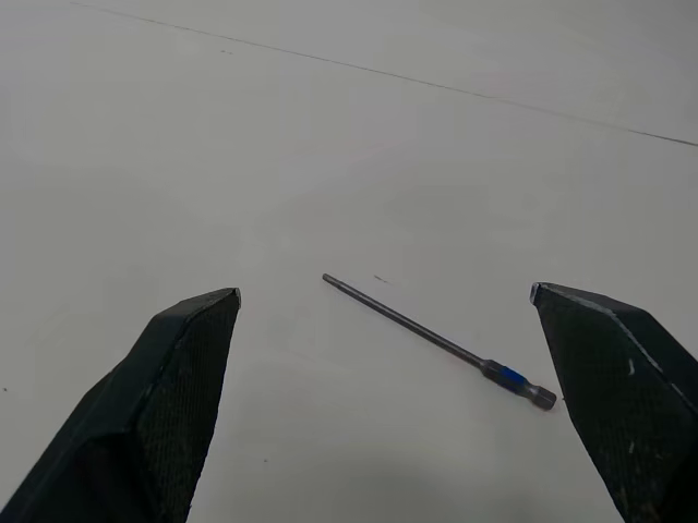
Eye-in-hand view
nearer the camera, the spot at [429, 375] or the spot at [651, 471]:
spot at [651, 471]
measured distance the spot at [98, 389] to the spot at [592, 387] (inches):
3.2
larger camera distance the spot at [677, 472] or the spot at [350, 276]:
spot at [350, 276]
measured distance the spot at [642, 494] to the spot at [350, 276] (inches):
5.0
depth at the spot at [642, 494] (inches):
2.5
camera depth of the spot at [592, 387] (inches):
3.0
the spot at [98, 389] z distance from camera (inches):
2.4
